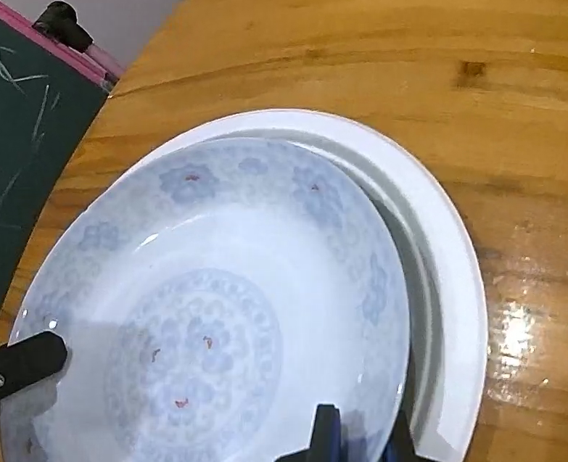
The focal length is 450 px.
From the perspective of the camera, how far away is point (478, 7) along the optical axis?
0.758 ft

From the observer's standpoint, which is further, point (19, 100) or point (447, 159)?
point (19, 100)

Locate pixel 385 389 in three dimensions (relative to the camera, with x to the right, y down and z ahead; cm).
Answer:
(2.6, 4.2, 11.0)

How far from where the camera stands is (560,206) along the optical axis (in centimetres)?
15.0

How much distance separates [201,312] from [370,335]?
0.233 feet

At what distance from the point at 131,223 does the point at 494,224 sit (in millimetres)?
155

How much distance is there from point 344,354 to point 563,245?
92mm

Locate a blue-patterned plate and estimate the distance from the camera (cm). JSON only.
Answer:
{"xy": [212, 314], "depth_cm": 16.6}

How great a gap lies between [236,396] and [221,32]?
0.283 meters

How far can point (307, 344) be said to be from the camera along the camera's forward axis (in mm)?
143

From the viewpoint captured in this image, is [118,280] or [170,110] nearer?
[118,280]

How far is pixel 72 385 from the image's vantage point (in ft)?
0.569

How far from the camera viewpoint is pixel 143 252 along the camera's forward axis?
0.194 m

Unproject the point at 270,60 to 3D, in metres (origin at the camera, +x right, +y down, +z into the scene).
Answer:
(-0.012, -0.111, 0.274)

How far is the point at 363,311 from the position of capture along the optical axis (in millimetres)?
133

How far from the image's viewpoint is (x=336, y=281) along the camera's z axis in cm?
14.6

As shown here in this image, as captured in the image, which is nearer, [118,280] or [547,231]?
[547,231]

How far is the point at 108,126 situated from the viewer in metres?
0.324
